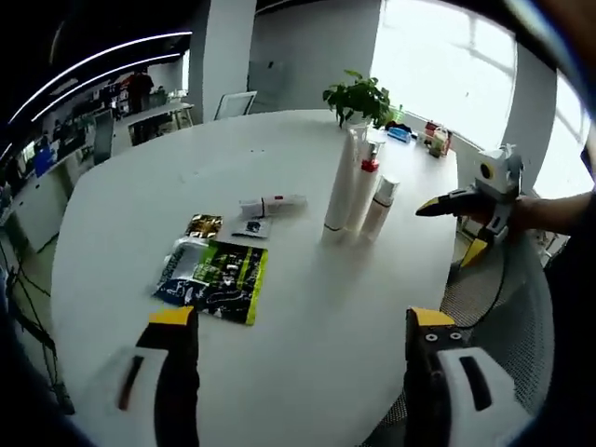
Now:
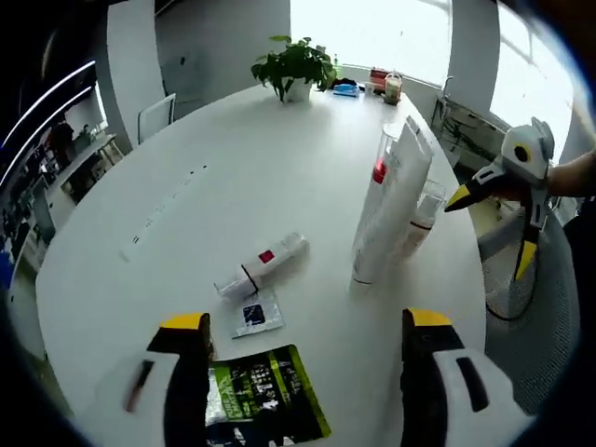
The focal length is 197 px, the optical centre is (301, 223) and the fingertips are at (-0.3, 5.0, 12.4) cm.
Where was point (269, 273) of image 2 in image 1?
[275, 205]
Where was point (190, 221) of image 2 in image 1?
[238, 174]
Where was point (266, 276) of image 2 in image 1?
[272, 207]
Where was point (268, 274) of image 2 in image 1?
[274, 206]
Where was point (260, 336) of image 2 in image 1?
[249, 238]
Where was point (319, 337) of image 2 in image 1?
[286, 253]
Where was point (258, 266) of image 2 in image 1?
[271, 200]
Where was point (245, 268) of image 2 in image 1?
[262, 199]
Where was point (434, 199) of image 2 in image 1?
[390, 183]
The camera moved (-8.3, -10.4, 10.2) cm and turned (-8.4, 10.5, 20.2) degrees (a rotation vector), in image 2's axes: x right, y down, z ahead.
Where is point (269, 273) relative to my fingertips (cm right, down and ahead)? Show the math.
Same point in image 1: (275, 205)
Lens distortion: small
With the camera's turn undone = (275, 205) rotated by (8.4, -10.5, -20.2) degrees = (226, 192)
Parallax in y = 192 - 273 = -81 px
Pixels from centre = 192 - 223 = -31 px
Depth = (focal length × move down - pixels from centre × move ahead) / parallax = (197 × (-10.4) - (-31) × 10.2) / (-81) = (-2048.8 - (-316.2)) / (-81) = -1732.6 / (-81) = 21.4 cm
Right of the camera ≈ -3.6 cm
Down from the camera ≈ 5.7 cm
From the fingertips = (right, down, depth) - fingertips = (-3.6, 5.7, 21.4) - (-0.3, 5.0, 12.4) = (-3.3, 0.7, 9.0) cm
Between the fingers? no
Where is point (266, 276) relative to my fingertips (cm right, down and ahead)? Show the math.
Same point in image 1: (272, 207)
Lens distortion: small
With the camera's turn undone = (272, 207) rotated by (8.4, -10.5, -20.2) degrees = (224, 195)
Parallax in y = 195 - 276 = -81 px
Pixels from centre = 195 - 223 = -28 px
Depth = (focal length × move down - pixels from centre × move ahead) / parallax = (197 × (-10.4) - (-28) × 10.2) / (-81) = (-2048.8 - (-285.6)) / (-81) = -1763.2 / (-81) = 21.8 cm
Right of the camera ≈ -4.0 cm
Down from the camera ≈ 6.1 cm
From the fingertips = (right, down, depth) - fingertips = (-4.0, 6.1, 21.8) - (-0.3, 5.0, 12.4) = (-3.7, 1.1, 9.4) cm
Between the fingers? no
